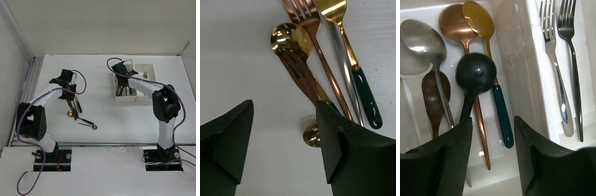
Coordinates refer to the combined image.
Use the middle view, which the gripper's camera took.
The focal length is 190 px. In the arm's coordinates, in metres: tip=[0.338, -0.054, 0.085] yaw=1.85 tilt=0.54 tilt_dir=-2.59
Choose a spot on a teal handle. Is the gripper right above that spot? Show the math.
Teal handle: pixel (366, 97)
Where the gripper would land: (294, 77)
Error right in the image ≈ 0.079 m
Error up in the image ≈ -0.018 m
Image right, in the arm's axes = (cos(yaw), sin(yaw)) = (cos(1.85), sin(1.85)) = (-0.276, 0.961)
Image up, in the arm's axes = (-sin(yaw), cos(yaw)) = (-0.961, -0.276)
Move = error right × image right + error up × image up = 0.079 × (-0.276, 0.961) + (-0.018) × (-0.961, -0.276) = (-0.005, 0.081) m
Target = tip + move = (0.338, -0.054) + (-0.005, 0.081) = (0.333, 0.027) m
Distance to move = √((-0.005)² + 0.081²) = 0.081 m
Lined up (within 0.02 m)? 0.081 ≥ 0.02, so no
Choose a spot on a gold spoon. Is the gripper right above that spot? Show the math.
Gold spoon: pixel (288, 38)
Where the gripper would land: (294, 77)
Error right in the image ≈ -0.004 m
Error up in the image ≈ 0.045 m
Image right, in the arm's axes = (cos(yaw), sin(yaw)) = (cos(1.85), sin(1.85)) = (-0.276, 0.961)
Image up, in the arm's axes = (-sin(yaw), cos(yaw)) = (-0.961, -0.276)
Move = error right × image right + error up × image up = -0.004 × (-0.276, 0.961) + 0.045 × (-0.961, -0.276) = (-0.042, -0.016) m
Target = tip + move = (0.338, -0.054) + (-0.042, -0.016) = (0.296, -0.070) m
Distance to move = √((-0.042)² + (-0.016)²) = 0.045 m
Lined up (within 0.02 m)? 0.045 ≥ 0.02, so no
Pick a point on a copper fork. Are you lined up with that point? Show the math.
Copper fork: pixel (303, 14)
Where the gripper would land: (294, 77)
Error right in the image ≈ 0.010 m
Error up in the image ≈ 0.066 m
Image right, in the arm's axes = (cos(yaw), sin(yaw)) = (cos(1.85), sin(1.85)) = (-0.276, 0.961)
Image up, in the arm's axes = (-sin(yaw), cos(yaw)) = (-0.961, -0.276)
Move = error right × image right + error up × image up = 0.010 × (-0.276, 0.961) + 0.066 × (-0.961, -0.276) = (-0.066, -0.009) m
Target = tip + move = (0.338, -0.054) + (-0.066, -0.009) = (0.272, -0.063) m
Distance to move = √((-0.066)² + (-0.009)²) = 0.067 m
Lined up (within 0.02 m)? 0.067 ≥ 0.02, so no
